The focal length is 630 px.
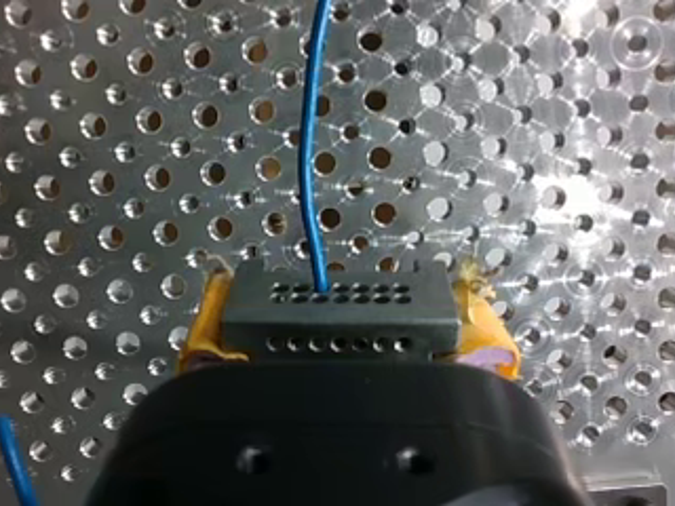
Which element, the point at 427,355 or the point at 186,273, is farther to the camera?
the point at 186,273

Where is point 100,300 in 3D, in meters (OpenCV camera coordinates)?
(-0.089, 0.018, 0.236)

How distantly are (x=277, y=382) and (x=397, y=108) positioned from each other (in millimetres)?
159

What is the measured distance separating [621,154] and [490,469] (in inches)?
7.29

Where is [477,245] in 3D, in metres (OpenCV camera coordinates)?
(0.051, -0.003, 0.231)

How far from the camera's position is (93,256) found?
23.4 cm

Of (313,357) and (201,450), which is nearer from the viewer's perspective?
(201,450)

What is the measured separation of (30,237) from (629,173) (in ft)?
0.714

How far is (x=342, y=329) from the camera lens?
0.350ft

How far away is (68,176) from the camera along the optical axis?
0.752ft

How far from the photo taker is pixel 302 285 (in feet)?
0.383

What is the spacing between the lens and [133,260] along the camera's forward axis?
234mm

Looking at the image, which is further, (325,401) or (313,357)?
(313,357)

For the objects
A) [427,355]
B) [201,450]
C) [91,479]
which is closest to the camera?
[201,450]

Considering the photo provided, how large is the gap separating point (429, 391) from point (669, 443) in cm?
20.4

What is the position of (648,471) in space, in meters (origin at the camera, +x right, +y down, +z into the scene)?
(0.119, 0.084, 0.242)

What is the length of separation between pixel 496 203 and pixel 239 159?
0.094m

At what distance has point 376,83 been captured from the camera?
0.222 metres

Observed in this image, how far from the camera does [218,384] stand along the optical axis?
0.270 ft

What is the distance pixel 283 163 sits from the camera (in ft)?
0.745

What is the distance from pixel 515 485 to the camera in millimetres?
68

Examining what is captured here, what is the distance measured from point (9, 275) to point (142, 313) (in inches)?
1.99

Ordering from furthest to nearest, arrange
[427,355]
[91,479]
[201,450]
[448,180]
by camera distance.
[91,479] > [448,180] > [427,355] > [201,450]
